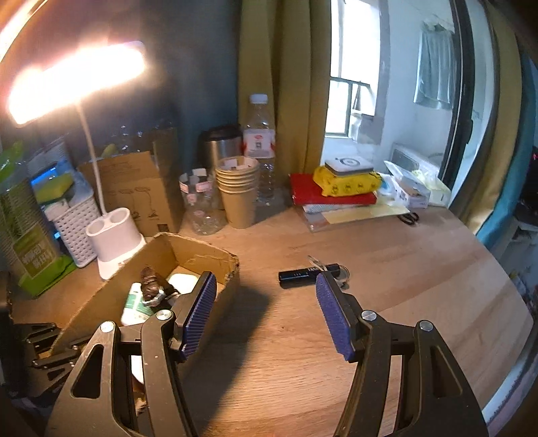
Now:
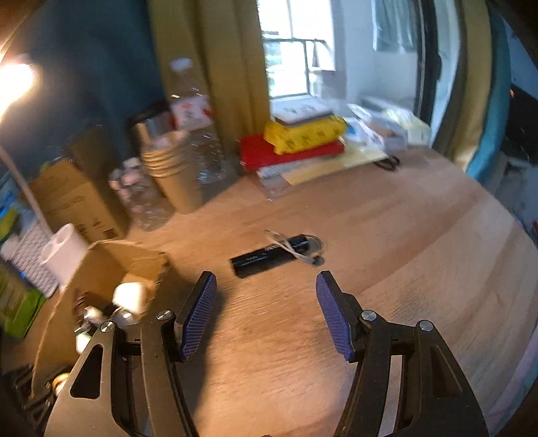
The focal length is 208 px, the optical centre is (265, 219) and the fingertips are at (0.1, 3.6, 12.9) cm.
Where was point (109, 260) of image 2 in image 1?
[167, 251]
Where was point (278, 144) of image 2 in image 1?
[325, 187]
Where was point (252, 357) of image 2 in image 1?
[285, 349]
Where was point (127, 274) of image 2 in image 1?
[178, 266]
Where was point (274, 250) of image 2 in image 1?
[314, 271]
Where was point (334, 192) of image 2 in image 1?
[363, 236]
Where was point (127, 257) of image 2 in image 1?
[190, 253]
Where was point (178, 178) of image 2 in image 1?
[241, 197]
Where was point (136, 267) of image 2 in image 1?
[192, 263]
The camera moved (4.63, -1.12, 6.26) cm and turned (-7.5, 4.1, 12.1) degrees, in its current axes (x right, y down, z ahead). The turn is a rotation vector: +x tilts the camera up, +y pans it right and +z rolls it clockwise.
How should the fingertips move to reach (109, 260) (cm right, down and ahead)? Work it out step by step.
In image 1: (167, 251)
Lens distortion: too large to triangulate
Depth ≈ 20.4 cm
Right of the camera ≈ -19.7 cm
Down from the camera ≈ 5.2 cm
Offset = (right, down, depth) − fingertips = (-19.7, 5.2, 20.4) − (0.1, 3.6, 12.9) = (-19.8, 1.6, 7.5) cm
Between the fingers? no
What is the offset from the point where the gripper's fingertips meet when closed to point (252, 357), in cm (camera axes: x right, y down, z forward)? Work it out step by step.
In image 1: (285, 349)
Lens distortion: large, but it has little effect on this depth
With the camera's turn undone = (285, 349) rotated by (7.5, -4.1, -12.1) degrees = (291, 308)
Shift in y = 308 − 357 = -49 px
Pixels from centre = 308 − 219 = 89 px
Depth = (focal length × move down − pixels from centre × move ahead) ÷ shift = (208 × (-1.12) − 89 × 6.26) ÷ (-49) = (-232.96 − 557.14) ÷ (-49) = -790.1 ÷ (-49) = 16.1 cm
Right of the camera ≈ -1.2 cm
Down from the camera ≈ 12.8 cm
Offset = (right, down, depth) − fingertips = (-1.2, 12.8, 16.1) − (0.1, 3.6, 12.9) = (-1.3, 9.2, 3.2) cm
Between the fingers? no
